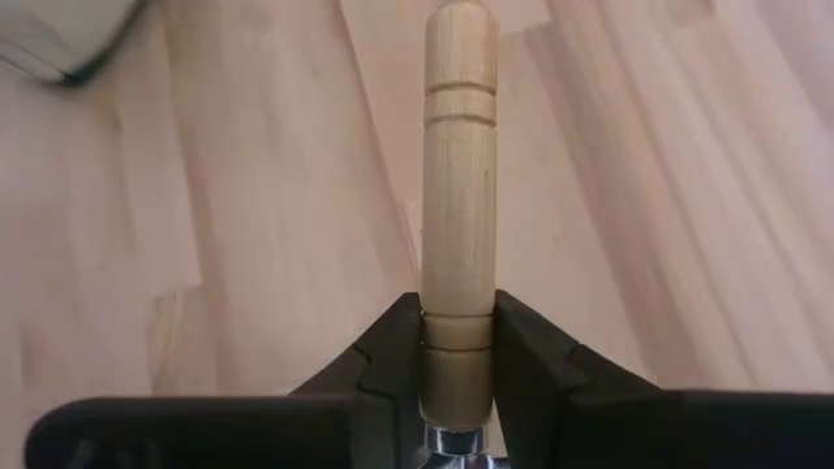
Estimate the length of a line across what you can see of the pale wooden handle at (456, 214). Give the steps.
Real size ≈ 1.6 cm
Endpoints: (423, 214), (494, 215)
Apparent size = √((494 - 423)² + (215 - 214)²) = 71 px
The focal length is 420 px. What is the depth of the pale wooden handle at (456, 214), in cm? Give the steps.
Depth = focal length × real size / apparent size = 420 × 1.6 / 71 = 9.5 cm
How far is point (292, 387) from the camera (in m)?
0.261
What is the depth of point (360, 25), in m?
0.304
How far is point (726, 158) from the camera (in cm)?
25.1
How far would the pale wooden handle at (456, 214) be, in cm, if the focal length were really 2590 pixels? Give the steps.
Depth = focal length × real size / apparent size = 2590 × 1.6 / 71 = 58.4 cm
